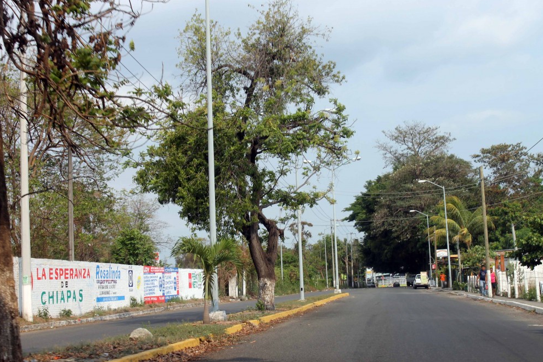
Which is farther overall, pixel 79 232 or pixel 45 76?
pixel 79 232

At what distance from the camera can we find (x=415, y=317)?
59.5 ft

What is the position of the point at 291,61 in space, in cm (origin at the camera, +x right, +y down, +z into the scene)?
(74, -438, 2151)

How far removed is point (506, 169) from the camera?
63.4m

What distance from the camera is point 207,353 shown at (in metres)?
10.9

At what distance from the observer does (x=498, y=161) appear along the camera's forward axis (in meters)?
63.5

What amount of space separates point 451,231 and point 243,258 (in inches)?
842

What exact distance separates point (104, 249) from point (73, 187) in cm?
1033

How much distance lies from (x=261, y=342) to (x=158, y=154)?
10.0m

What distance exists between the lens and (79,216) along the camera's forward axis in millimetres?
30628

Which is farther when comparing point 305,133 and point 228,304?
point 228,304

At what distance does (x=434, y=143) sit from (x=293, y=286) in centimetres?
2598

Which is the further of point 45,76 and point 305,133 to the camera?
point 305,133

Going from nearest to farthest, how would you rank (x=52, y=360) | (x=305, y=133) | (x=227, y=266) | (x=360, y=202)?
(x=52, y=360) → (x=305, y=133) → (x=227, y=266) → (x=360, y=202)

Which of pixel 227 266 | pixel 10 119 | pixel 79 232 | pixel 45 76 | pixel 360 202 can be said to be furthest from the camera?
pixel 360 202

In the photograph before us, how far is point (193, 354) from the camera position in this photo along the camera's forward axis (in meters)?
10.7

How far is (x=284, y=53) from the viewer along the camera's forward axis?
2145cm

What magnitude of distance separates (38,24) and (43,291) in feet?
55.2

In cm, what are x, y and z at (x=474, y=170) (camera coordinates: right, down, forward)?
(2302, -115, 6624)

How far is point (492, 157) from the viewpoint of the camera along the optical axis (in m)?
63.9

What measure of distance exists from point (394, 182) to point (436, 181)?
4.75 m

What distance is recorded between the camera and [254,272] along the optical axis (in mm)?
44444

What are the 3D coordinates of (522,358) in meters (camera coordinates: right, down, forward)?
(3.96, 2.80, 9.22)
